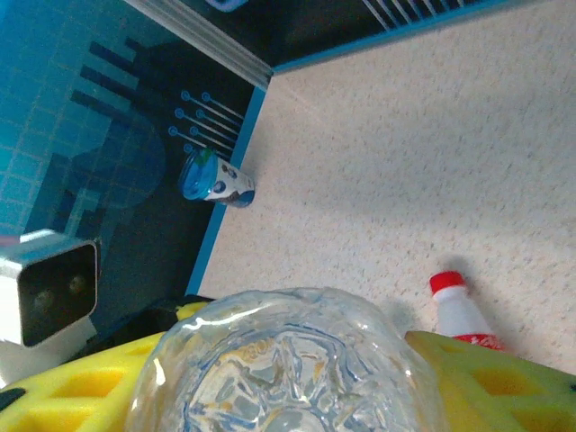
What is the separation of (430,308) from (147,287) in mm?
540

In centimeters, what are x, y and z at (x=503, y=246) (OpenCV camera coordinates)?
(19.1, 2.4, 31.2)

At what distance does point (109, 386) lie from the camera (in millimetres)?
71

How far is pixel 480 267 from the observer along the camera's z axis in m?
0.321

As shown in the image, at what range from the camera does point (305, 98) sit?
605 millimetres

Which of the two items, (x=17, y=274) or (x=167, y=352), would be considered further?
(x=17, y=274)

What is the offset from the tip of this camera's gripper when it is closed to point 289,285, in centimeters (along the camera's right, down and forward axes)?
(-0.1, 5.9, 40.5)

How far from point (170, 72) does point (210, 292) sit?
1.366 ft

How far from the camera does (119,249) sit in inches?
25.26

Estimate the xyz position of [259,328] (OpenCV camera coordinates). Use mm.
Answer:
(-7, 24, 78)

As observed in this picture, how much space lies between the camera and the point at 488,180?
338 millimetres

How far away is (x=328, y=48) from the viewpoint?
60.3 cm

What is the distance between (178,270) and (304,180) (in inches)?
13.72

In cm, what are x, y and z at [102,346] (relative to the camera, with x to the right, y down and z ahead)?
(-10.0, 6.8, 18.7)

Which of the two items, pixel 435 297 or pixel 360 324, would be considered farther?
pixel 435 297

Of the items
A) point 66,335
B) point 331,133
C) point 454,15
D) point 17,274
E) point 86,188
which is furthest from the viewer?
point 86,188

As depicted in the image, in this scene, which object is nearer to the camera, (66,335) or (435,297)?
(66,335)

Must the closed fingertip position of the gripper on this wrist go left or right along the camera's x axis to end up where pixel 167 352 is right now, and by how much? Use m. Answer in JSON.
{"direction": "left", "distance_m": 0.028}

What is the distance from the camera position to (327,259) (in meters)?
0.461

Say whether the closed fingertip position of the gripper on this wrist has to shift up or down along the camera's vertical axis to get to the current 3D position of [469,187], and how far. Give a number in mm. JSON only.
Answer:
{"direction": "up", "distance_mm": 67}

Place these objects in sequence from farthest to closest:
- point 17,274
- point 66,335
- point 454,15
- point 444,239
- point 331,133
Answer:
1. point 331,133
2. point 454,15
3. point 444,239
4. point 66,335
5. point 17,274

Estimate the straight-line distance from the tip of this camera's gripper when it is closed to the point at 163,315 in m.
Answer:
0.152

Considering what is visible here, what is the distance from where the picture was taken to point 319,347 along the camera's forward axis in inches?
2.88

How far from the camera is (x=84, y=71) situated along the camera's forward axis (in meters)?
0.568

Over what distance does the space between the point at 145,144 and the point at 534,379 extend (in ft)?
2.217

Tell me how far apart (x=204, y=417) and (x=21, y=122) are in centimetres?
63.0

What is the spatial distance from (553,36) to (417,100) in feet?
0.455
